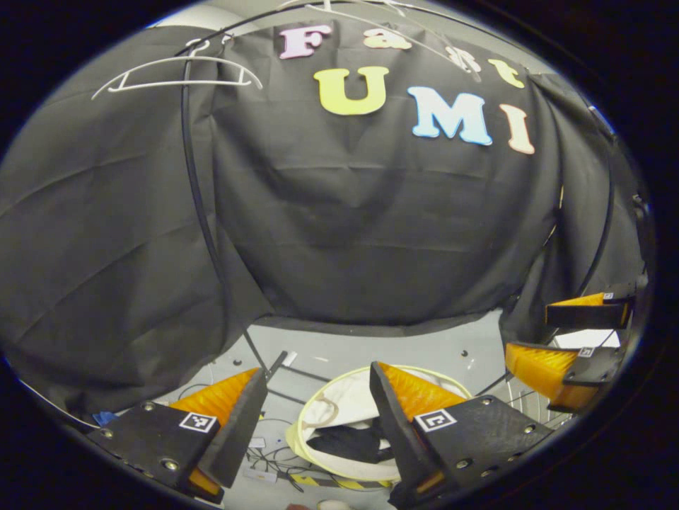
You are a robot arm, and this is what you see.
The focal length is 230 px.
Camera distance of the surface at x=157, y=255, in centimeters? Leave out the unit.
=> 69.0
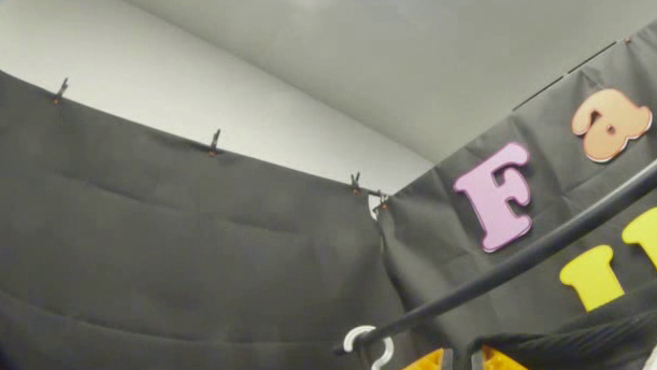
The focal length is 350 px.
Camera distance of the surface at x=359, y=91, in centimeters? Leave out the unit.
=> 224.6
